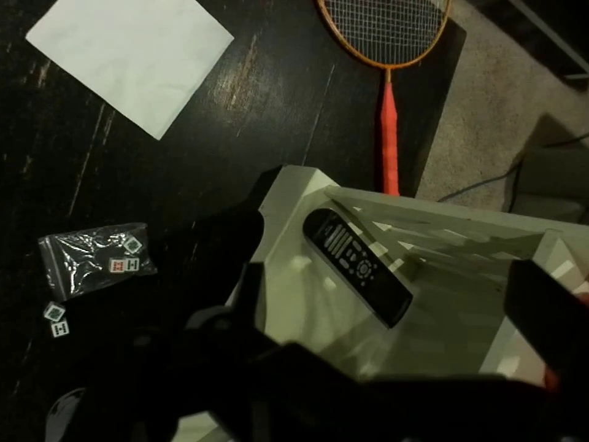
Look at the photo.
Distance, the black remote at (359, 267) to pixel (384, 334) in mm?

144

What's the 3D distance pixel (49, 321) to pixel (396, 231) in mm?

437

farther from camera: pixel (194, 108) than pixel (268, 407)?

Yep.

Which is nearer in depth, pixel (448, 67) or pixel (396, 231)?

pixel (396, 231)

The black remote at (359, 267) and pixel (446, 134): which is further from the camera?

pixel (446, 134)

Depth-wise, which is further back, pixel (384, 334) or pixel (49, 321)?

pixel (384, 334)

